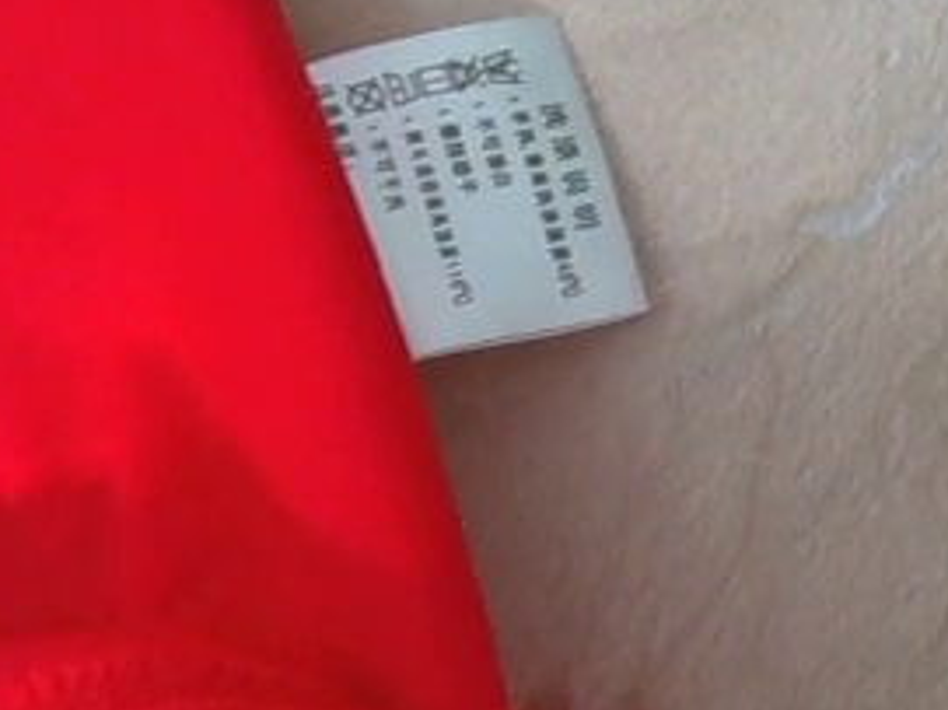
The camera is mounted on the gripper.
Say the depth of the white care label at column 477, row 176. [inches] Answer in a sentence. Answer: Along the camera's viewing axis, the white care label at column 477, row 176 is 5.2 inches out.
Before I do anything, I need to know how wide the white care label at column 477, row 176 is. [inches] Answer in a sentence. Answer: The real width of the white care label at column 477, row 176 is roughly 1.0 inches.
